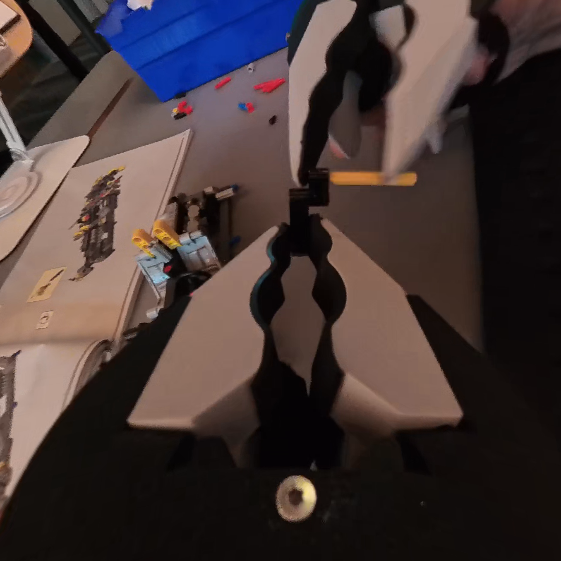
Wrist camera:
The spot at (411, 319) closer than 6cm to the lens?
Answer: no
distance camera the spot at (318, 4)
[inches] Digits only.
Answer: 6.4
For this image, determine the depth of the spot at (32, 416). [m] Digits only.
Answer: 0.247
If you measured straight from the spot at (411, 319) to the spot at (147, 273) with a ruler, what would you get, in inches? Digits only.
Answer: 8.1
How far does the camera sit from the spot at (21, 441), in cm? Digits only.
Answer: 24.3
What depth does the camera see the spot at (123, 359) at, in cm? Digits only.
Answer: 8.0
